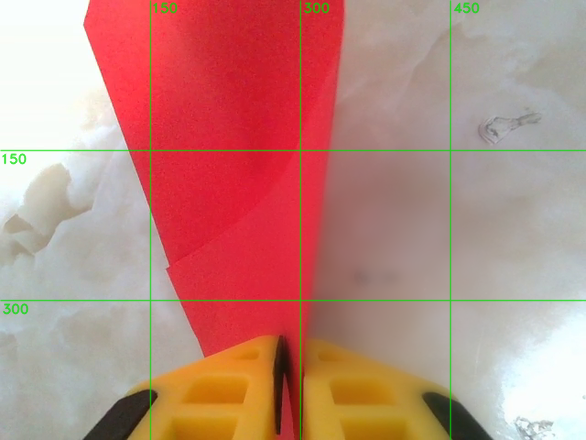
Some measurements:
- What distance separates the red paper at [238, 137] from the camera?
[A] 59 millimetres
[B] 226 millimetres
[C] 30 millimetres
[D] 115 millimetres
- D
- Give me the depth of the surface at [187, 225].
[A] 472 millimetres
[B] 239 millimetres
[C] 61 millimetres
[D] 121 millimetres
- D
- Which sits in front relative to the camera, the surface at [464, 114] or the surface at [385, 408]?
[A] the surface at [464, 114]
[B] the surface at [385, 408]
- B
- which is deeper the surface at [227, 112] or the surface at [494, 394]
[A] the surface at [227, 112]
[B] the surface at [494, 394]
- A
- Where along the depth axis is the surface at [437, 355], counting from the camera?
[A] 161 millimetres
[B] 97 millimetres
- B
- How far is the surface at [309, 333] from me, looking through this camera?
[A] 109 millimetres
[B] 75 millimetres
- A
